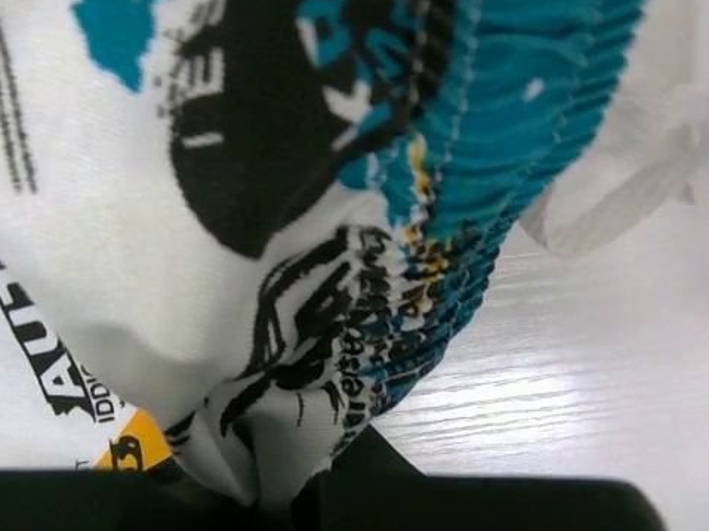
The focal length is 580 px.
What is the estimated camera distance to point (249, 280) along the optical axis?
0.065m

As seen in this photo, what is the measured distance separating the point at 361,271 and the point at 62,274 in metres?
0.033

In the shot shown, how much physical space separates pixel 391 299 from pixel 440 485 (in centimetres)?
3.8

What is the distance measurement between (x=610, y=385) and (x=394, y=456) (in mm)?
113

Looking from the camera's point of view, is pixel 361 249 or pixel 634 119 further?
pixel 634 119

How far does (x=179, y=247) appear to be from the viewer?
0.061 m

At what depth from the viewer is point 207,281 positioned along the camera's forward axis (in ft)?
0.208

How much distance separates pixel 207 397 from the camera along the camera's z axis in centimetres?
7.4

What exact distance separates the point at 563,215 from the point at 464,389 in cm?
5.5

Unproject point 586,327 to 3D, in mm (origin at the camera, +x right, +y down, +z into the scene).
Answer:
(65, 18, 172)

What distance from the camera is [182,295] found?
0.210ft

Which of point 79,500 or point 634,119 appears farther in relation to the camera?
point 634,119

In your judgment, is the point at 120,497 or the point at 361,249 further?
the point at 361,249

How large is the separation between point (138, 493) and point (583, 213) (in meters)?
0.141

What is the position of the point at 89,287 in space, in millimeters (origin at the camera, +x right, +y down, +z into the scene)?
(-29, 2, 63)

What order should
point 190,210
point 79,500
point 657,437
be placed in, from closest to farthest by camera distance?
point 79,500
point 190,210
point 657,437

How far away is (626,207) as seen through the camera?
156 millimetres

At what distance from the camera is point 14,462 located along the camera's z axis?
153mm

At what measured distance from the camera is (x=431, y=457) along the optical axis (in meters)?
0.176

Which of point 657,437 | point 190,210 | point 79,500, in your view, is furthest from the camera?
point 657,437

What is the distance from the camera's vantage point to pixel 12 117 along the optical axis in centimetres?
5.5

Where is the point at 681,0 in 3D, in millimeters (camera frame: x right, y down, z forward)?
(77, -63, 150)
